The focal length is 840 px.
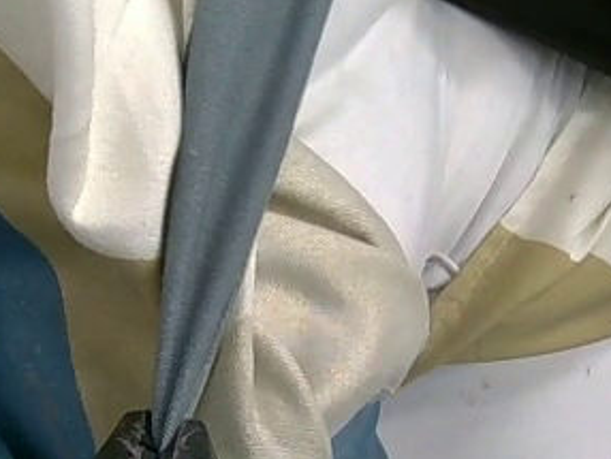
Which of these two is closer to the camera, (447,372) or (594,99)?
(594,99)

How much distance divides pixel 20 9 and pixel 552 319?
212mm

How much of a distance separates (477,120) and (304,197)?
0.354 feet

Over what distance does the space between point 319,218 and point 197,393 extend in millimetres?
64

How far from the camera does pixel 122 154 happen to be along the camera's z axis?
0.139m

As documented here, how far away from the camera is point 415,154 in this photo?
0.807ft

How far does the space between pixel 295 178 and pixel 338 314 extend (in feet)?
0.100

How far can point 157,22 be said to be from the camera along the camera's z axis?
6.07 inches

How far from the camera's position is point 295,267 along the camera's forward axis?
0.177m

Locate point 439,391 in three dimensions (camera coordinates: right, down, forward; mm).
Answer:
(66, 81, 423)

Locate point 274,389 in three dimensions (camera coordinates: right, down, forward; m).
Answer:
(-0.006, 0.029, 0.151)

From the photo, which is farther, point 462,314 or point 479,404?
point 479,404

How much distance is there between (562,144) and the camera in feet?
0.964

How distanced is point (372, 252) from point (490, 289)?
0.103 meters

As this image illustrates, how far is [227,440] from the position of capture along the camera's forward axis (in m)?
0.140

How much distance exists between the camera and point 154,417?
0.410ft

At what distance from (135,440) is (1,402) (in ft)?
0.262

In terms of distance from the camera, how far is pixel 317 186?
0.185m

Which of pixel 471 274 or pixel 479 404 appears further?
pixel 479 404

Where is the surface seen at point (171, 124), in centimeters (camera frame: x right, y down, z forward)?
(-2.3, -1.8, 14.7)

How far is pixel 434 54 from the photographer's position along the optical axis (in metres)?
0.265
